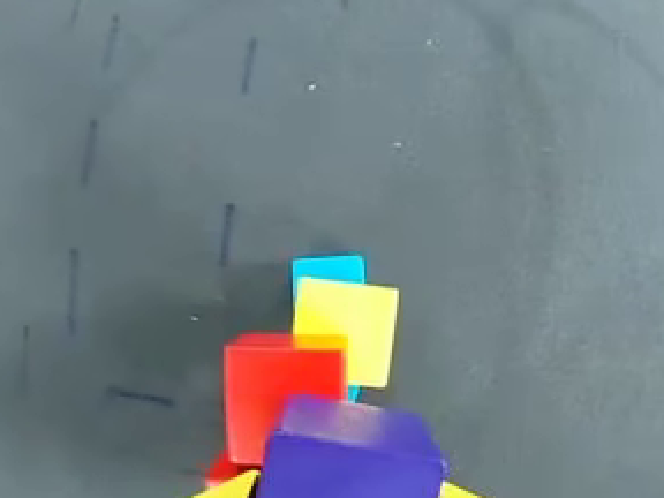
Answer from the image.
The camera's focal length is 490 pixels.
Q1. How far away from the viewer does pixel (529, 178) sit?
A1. 23.4 centimetres

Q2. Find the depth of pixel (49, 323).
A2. 23.2 centimetres

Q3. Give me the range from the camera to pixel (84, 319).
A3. 23.2 centimetres

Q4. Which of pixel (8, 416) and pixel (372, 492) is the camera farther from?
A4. pixel (8, 416)

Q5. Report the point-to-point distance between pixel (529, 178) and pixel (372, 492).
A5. 20.0 centimetres

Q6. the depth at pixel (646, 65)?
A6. 23.8 centimetres

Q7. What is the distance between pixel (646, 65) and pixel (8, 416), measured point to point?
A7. 44.0 centimetres

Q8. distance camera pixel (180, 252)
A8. 23.4 centimetres

